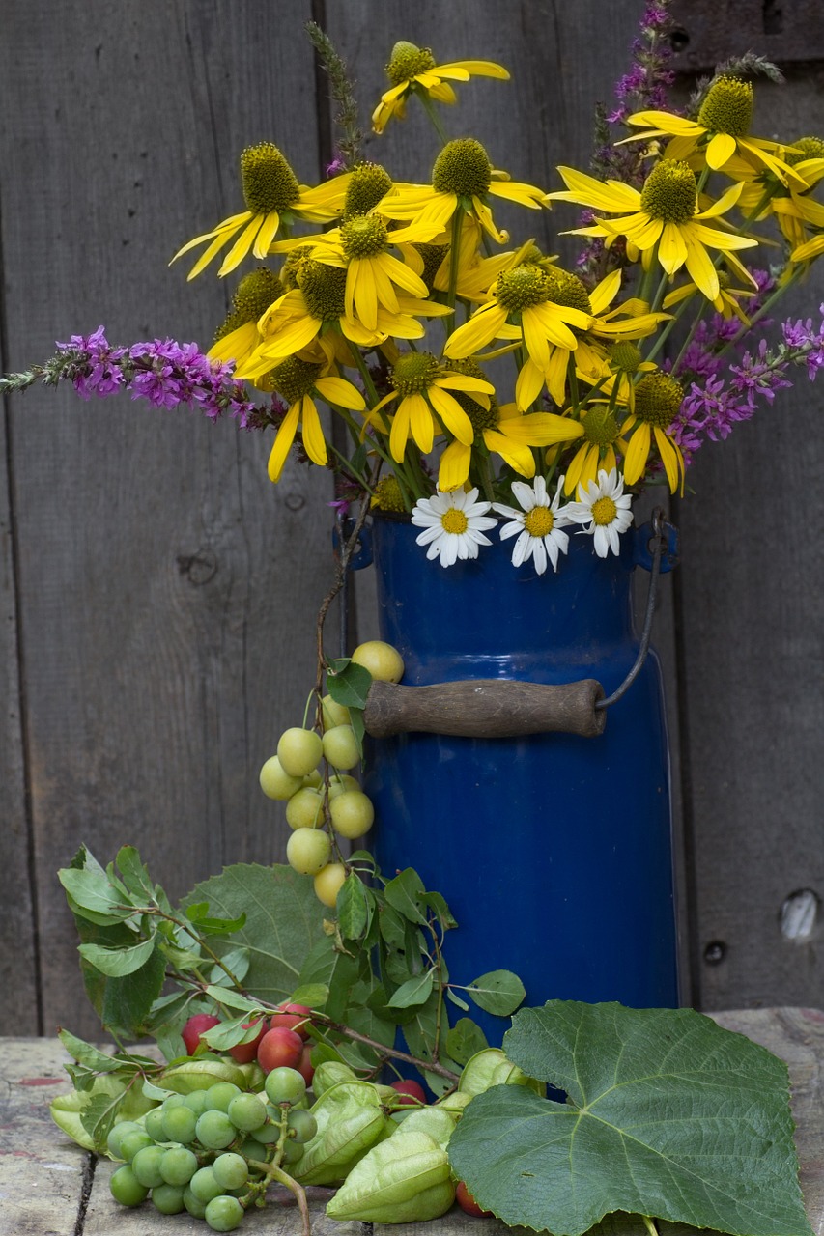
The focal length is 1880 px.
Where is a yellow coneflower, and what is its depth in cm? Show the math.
Pixel: (267, 208)
Edge pixels: (170, 264), (349, 173)
Size in the image = sqrt((349 - 170)^2 + (264 - 173)^2) = 201 px
True size ≈ 10.5 cm
Depth = focal length * true size / size in the image = 1880 * 10.5 / 201 = 98.2 cm
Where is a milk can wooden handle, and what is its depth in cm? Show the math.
Pixel: (485, 709)
Edge pixels: (364, 711), (604, 711)
Size in the image = 604 - 364 = 240 px
True size ≈ 12.5 cm
Depth = focal length * true size / size in the image = 1880 * 12.5 / 240 = 97.9 cm
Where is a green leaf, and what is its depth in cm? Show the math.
Pixel: (265, 922)
Edge pixels: (238, 863), (295, 985)
Size in the image = sqrt((295 - 238)^2 + (985 - 863)^2) = 135 px
True size ≈ 7.7 cm
Depth = focal length * true size / size in the image = 1880 * 7.7 / 135 = 107.2 cm
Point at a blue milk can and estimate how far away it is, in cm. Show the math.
Pixel: (532, 796)
Edge pixels: (480, 551), (588, 1000)
Size in the image = sqrt((588 - 480)^2 + (1000 - 551)^2) = 462 px
True size ≈ 24.6 cm
Depth = focal length * true size / size in the image = 1880 * 24.6 / 462 = 100.1 cm
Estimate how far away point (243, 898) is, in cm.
107.5
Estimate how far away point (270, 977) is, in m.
1.070
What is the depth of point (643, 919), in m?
1.019
